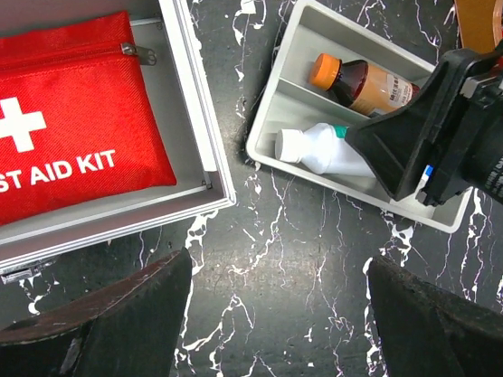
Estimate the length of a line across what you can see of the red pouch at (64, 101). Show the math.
True span ≈ 12.5 cm
Opposite edges: (47, 29), (87, 199)
Apparent span = √((87 − 47)² + (199 − 29)²) = 175 px
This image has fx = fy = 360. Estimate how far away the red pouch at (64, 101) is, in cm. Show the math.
Depth = focal length × true span / apparent span = 360 × 12.5 / 175 = 25.7 cm
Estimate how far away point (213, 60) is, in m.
0.312
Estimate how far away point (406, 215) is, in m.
0.347
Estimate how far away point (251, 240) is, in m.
0.343
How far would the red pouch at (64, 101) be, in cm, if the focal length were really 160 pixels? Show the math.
Depth = focal length × true span / apparent span = 160 × 12.5 / 175 = 11.4 cm
